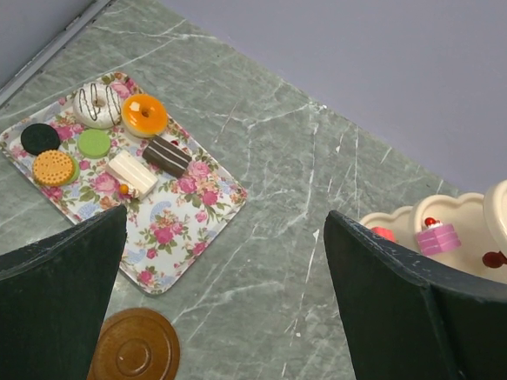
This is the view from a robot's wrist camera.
If the robot grabbed at the view's centre and missed the orange doughnut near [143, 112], which way should the next attempt move, left or right? Return JSON.
Answer:
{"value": "left"}
Hooking the orange doughnut and towing it rightward across the picture would take it which way, away from the centre or toward the centre? Return JSON.
Answer:
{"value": "toward the centre"}
Is the floral tray near [176, 222] more or less of a hazard to an arm working on the right side of the view than to one on the left? Return JSON.
Answer:
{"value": "less"}
